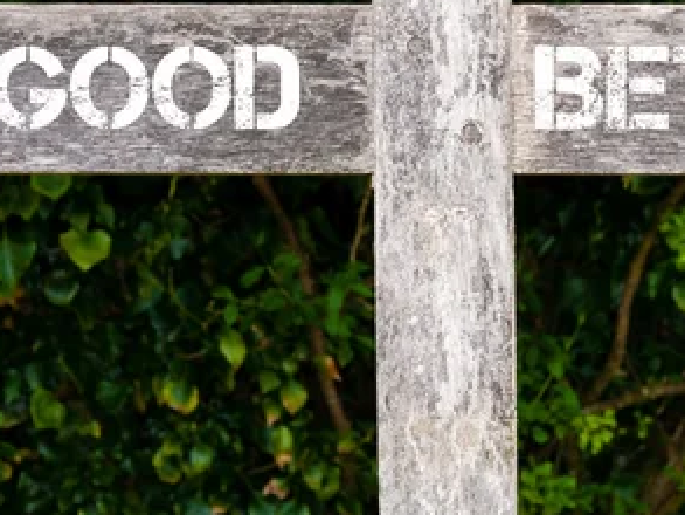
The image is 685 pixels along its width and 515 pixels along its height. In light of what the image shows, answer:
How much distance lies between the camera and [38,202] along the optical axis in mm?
4548

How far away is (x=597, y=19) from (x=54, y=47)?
64cm

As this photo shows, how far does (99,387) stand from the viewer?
4.73 metres

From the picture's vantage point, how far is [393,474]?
8.42ft

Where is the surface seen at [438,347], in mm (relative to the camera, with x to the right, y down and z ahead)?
(110, 103, 2552)

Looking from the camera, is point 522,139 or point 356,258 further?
point 356,258

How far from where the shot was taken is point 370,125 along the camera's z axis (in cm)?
260

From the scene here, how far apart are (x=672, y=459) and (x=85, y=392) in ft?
4.81

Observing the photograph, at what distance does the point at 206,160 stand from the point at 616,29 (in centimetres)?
51

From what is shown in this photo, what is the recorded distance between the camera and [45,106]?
8.70ft

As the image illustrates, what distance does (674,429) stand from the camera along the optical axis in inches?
212

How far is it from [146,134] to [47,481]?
2321 millimetres

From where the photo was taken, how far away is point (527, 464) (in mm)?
5150

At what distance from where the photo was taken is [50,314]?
188 inches

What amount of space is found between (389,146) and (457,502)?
0.42 m

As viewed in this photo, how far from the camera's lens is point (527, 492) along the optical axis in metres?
5.09

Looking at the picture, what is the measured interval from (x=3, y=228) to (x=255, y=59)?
2022 millimetres

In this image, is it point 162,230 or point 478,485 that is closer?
point 478,485

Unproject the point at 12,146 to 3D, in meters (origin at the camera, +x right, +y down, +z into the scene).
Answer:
(-0.39, -0.13, 2.65)

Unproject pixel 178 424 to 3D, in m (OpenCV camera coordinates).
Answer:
(-0.35, 0.35, 4.74)

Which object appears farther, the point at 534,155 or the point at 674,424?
the point at 674,424
